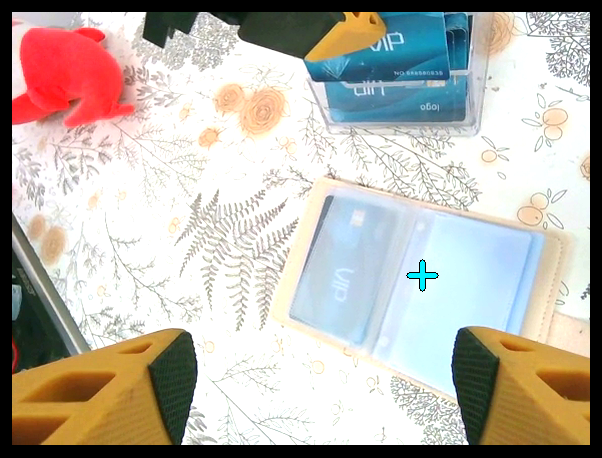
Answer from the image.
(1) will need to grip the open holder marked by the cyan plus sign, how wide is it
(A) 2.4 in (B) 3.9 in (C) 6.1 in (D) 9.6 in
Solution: B
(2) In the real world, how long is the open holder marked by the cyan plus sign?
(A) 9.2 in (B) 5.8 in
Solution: B
